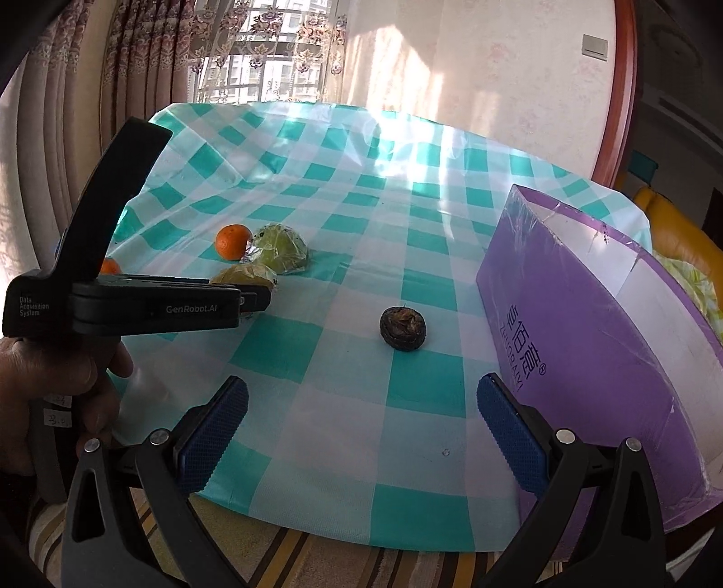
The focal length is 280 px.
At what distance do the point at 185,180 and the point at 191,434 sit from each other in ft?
1.685

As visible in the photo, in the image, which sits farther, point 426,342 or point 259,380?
point 426,342

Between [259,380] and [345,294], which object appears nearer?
[259,380]

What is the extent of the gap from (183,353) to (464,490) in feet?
0.703

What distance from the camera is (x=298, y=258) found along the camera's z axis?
26.4cm

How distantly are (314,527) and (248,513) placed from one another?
35mm

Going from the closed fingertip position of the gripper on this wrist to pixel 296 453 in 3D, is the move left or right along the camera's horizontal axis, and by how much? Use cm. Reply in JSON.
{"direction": "left", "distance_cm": 3.9}

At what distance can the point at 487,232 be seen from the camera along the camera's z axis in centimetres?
43.9

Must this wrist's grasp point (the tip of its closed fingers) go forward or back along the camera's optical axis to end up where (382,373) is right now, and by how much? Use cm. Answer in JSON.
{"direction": "forward", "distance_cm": 6.4}

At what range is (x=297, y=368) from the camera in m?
0.186

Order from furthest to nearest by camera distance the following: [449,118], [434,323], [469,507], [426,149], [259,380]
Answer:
[449,118] > [426,149] > [434,323] > [259,380] > [469,507]

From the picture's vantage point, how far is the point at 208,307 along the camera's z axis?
117 millimetres

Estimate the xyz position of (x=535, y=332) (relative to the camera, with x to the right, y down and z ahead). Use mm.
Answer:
(109, 20, 152)

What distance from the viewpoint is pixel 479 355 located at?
21.6cm

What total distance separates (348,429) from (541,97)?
102.4cm

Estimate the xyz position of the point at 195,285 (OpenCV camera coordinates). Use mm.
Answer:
(-80, -7, 115)

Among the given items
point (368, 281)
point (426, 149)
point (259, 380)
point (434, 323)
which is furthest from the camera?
point (426, 149)

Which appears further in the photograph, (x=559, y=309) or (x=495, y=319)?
(x=495, y=319)

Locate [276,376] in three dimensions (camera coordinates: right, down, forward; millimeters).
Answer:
(-59, 51, 178)

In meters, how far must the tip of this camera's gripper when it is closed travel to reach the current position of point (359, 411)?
0.050

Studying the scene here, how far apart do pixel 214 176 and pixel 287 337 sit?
426 mm

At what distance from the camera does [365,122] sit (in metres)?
0.558

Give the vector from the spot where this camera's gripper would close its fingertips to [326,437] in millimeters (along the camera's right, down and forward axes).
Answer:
(-23, 44, 20)

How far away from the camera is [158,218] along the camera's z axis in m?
0.345

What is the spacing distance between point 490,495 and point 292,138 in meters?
0.715

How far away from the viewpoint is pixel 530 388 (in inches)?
5.75

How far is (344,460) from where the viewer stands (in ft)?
0.457
